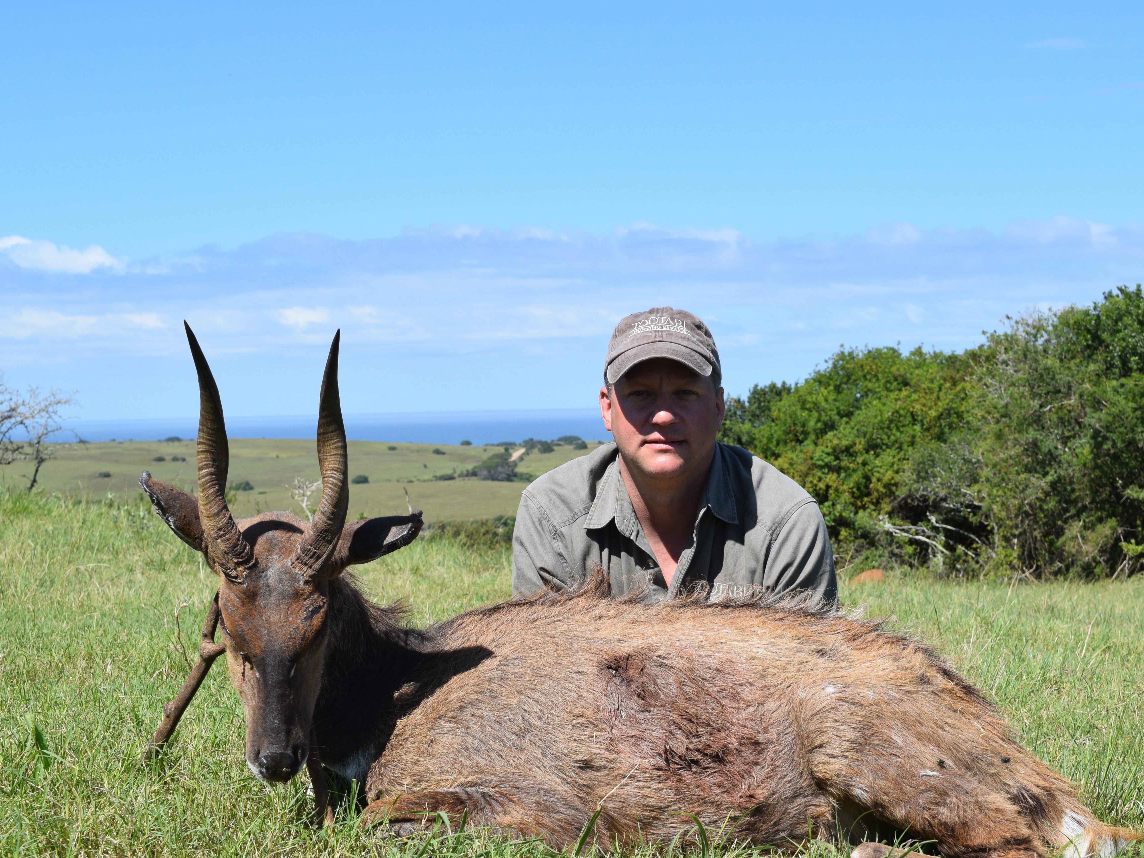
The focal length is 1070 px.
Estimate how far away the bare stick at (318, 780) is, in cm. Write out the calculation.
Edges: (313, 737), (330, 823)
Actual span ≈ 33.1 cm
Span in the image = √((330 - 313)² + (823 - 737)²) = 88 px
Distance = focal length × actual span / span in the image = 1070 × 33.1 / 88 = 402.5 cm
